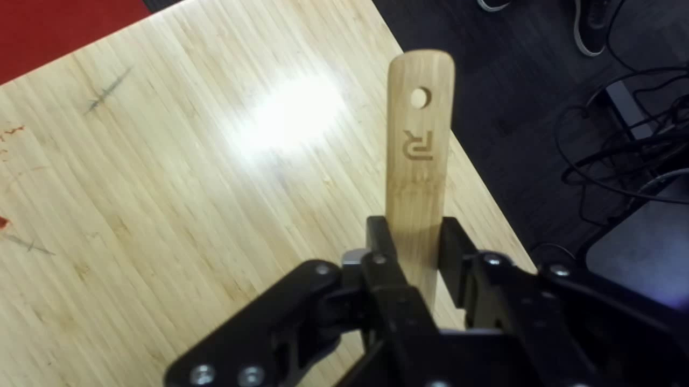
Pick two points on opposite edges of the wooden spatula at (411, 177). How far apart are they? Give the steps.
Physical size ≈ 2.3 cm
Opposite edges: (386, 176), (445, 179)
Apparent size = √((445 − 386)² + (179 − 176)²) = 59 px
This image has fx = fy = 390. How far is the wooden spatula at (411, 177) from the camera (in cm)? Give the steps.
Depth = focal length × physical size / apparent size = 390 × 2.3 / 59 = 15.2 cm
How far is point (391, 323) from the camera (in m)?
0.089
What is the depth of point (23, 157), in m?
0.256
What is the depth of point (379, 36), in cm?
31.3
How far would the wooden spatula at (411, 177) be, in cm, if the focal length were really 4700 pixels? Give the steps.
Depth = focal length × physical size / apparent size = 4700 × 2.3 / 59 = 183.2 cm
